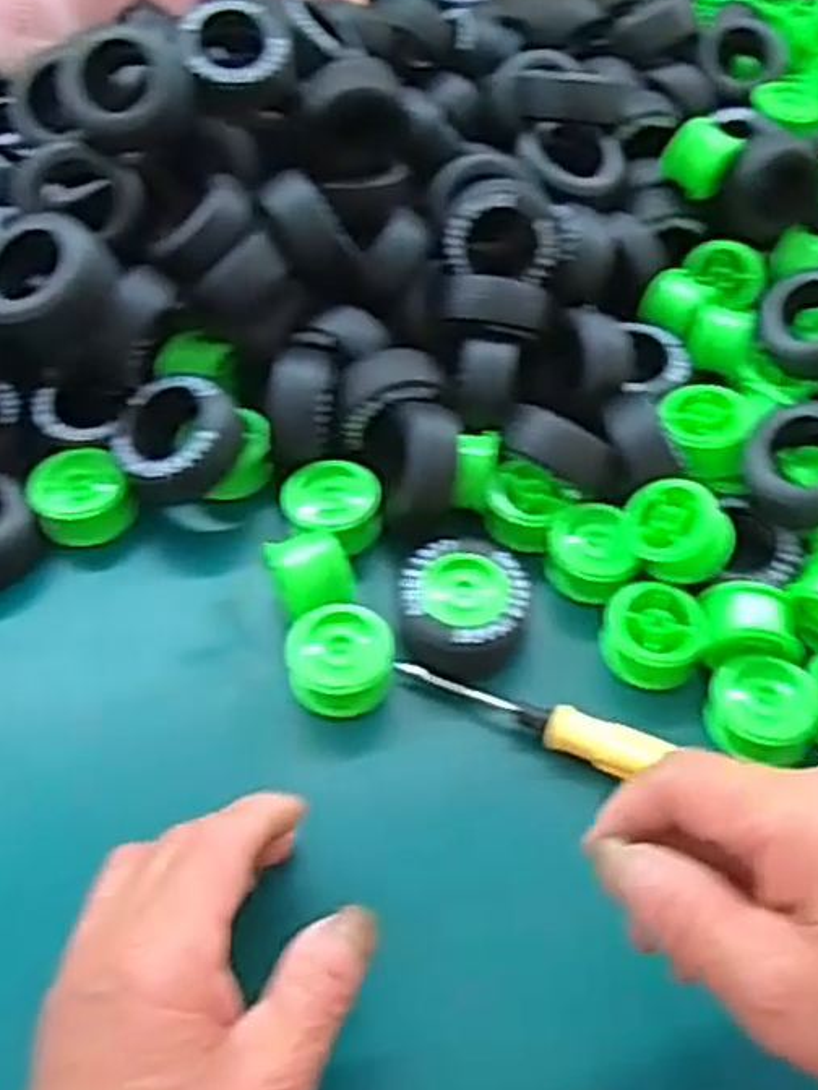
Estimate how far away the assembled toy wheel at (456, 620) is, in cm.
40.1
